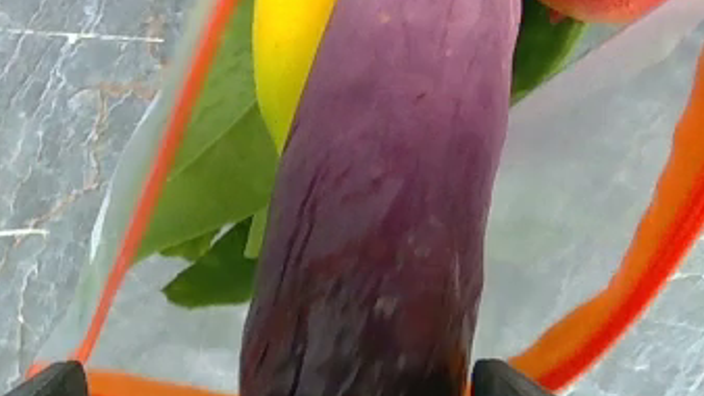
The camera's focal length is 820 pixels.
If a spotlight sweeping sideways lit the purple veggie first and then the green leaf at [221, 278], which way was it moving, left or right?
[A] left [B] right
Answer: [A] left
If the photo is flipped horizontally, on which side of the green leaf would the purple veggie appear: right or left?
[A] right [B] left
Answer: [B] left
